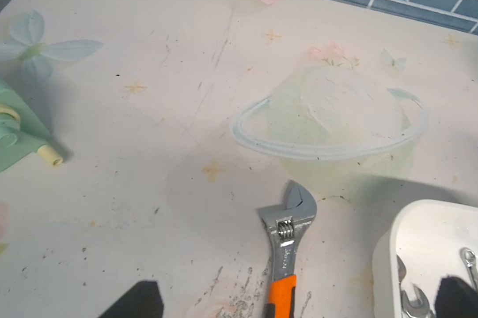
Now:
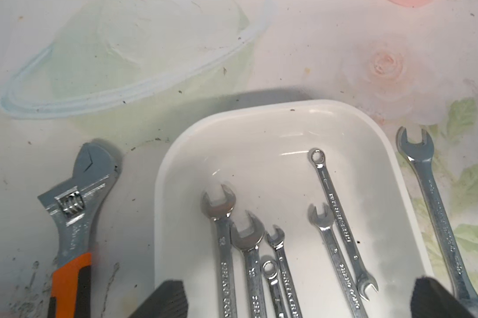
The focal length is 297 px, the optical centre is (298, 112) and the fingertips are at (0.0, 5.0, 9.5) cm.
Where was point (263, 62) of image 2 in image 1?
[421, 160]
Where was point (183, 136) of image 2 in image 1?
[405, 210]
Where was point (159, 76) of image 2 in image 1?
[344, 146]
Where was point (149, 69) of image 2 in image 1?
[337, 138]
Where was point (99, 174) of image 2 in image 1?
[307, 212]
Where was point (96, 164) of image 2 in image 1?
[305, 204]
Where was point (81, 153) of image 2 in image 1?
[292, 190]
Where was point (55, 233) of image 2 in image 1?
[266, 248]
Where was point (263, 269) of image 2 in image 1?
out of view
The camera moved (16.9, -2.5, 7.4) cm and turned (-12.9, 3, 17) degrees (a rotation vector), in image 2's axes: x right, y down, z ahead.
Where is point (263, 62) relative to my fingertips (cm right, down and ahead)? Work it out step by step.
Match in image 1: (421, 160)
Lens distortion: small
With the camera's turn undone = (421, 160) rotated by (12.9, -3, -17) degrees = (402, 58)
Shift in x = 402 - 263 = 139 px
Pixels from centre = 402 - 298 = 104 px
Depth = (focal length × move right - pixels from centre × move ahead) / shift = (297 × 16.9 - 104 × 7.4) / 139 = (5019.3 - 769.6) / 139 = 4249.7 / 139 = 30.6 cm
Right of the camera ≈ -3.6 cm
Down from the camera ≈ -4.9 cm
Offset = (right, down, depth) - fingertips = (-3.6, -4.9, 30.6) - (0.0, 5.0, 9.5) = (-3.6, -9.9, 21.1) cm
Between the fingers? no
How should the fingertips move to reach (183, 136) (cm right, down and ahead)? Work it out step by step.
Match in image 1: (405, 210)
Lens distortion: small
With the camera's turn undone = (405, 210) rotated by (12.9, -3, -17) degrees = (398, 109)
Shift in x = 398 - 183 = 215 px
Pixels from centre = 398 - 298 = 100 px
Depth = (focal length × move right - pixels from centre × move ahead) / shift = (297 × 16.9 - 100 × 7.4) / 215 = (5019.3 - 740) / 215 = 4279.3 / 215 = 19.9 cm
Right of the camera ≈ -7.7 cm
Down from the camera ≈ 1.4 cm
Offset = (right, down, depth) - fingertips = (-7.7, 1.4, 19.9) - (0.0, 5.0, 9.5) = (-7.7, -3.6, 10.4) cm
Between the fingers? no
